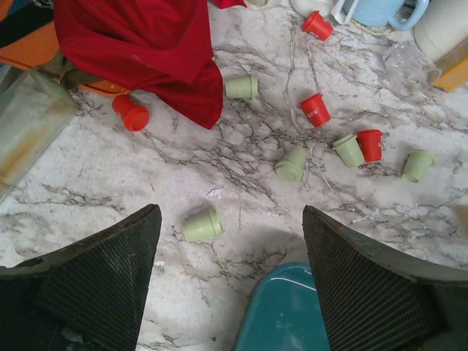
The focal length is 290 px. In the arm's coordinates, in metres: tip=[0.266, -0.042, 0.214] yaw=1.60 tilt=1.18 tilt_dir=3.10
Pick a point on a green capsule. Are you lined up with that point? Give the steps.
Green capsule: at (202, 225)
Going straight down, the gripper lands at: (199, 240)
Gap right in the image ≈ 0.002 m
Gap up in the image ≈ 0.016 m
Image right, in the arm's axes = (cos(yaw), sin(yaw)) = (cos(1.60), sin(1.60)) = (-0.029, 1.000)
Image up, in the arm's axes = (-sin(yaw), cos(yaw)) = (-1.000, -0.029)
Move = gap right × image right + gap up × image up = 0.002 × (-0.029, 1.000) + 0.016 × (-1.000, -0.029) = (-0.016, 0.002) m
New position = tip + move = (0.266, -0.042) + (-0.016, 0.002) = (0.250, -0.040) m
Length of the move = √((-0.016)² + 0.002²) = 0.016 m
Lined up (within 0.02 m)? 0.016 < 0.02, so yes
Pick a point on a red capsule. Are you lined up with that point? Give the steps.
Red capsule: at (131, 115)
Going straight down, the gripper lands at: (199, 240)
Gap right in the image ≈ -0.087 m
Gap up in the image ≈ 0.147 m
Image right, in the arm's axes = (cos(yaw), sin(yaw)) = (cos(1.60), sin(1.60)) = (-0.029, 1.000)
Image up, in the arm's axes = (-sin(yaw), cos(yaw)) = (-1.000, -0.029)
Move = gap right × image right + gap up × image up = -0.087 × (-0.029, 1.000) + 0.147 × (-1.000, -0.029) = (-0.144, -0.091) m
New position = tip + move = (0.266, -0.042) + (-0.144, -0.091) = (0.122, -0.133) m
Length of the move = √((-0.144)² + (-0.091)²) = 0.170 m
Lined up (within 0.02 m)? 0.170 ≥ 0.02, so no
